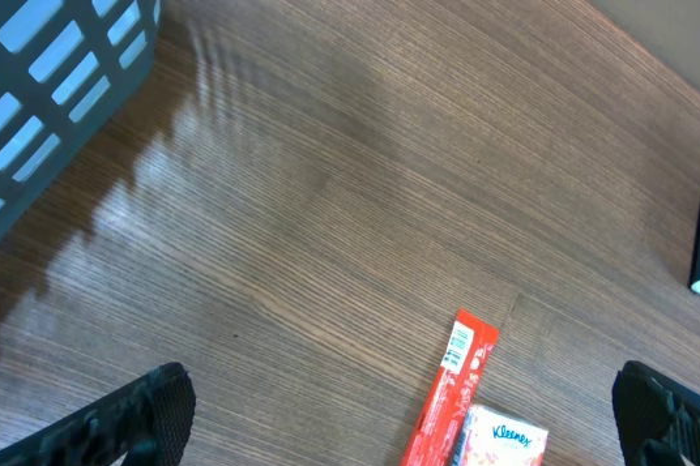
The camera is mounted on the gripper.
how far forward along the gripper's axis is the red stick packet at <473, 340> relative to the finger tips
0.166 meters

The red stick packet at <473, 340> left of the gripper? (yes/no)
no

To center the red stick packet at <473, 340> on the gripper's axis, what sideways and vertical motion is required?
right 0.047 meters / down 0.126 meters

